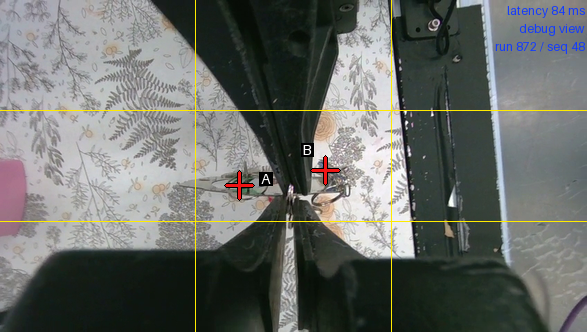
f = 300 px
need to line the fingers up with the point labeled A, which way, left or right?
Left.
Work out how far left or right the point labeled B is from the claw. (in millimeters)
Close to 42 mm to the right.
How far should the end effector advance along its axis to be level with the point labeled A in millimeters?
148 mm or so.
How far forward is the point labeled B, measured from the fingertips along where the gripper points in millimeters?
Roughly 165 mm.
